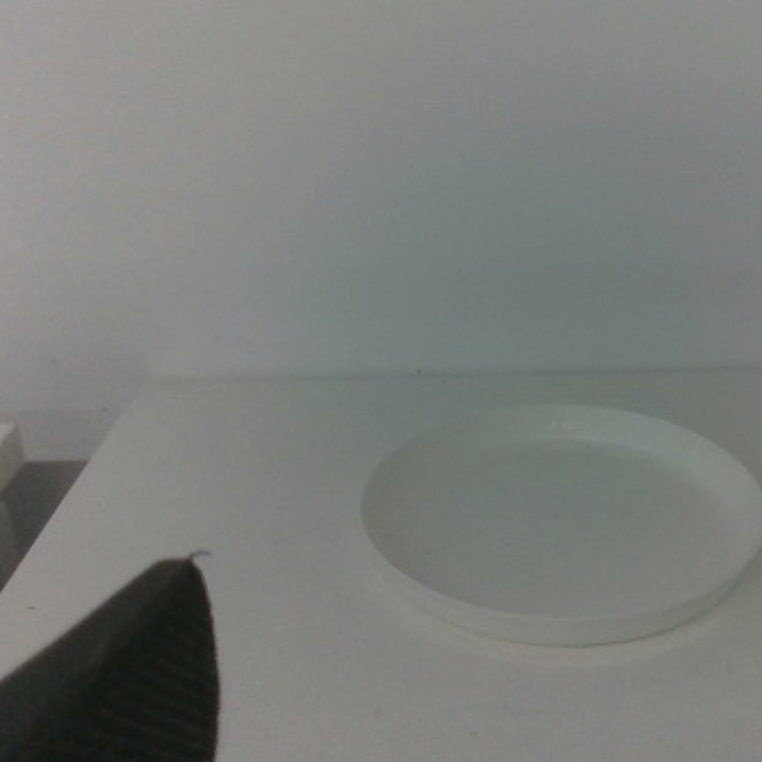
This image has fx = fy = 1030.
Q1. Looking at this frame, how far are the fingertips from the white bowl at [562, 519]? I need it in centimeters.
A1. About 37 cm.

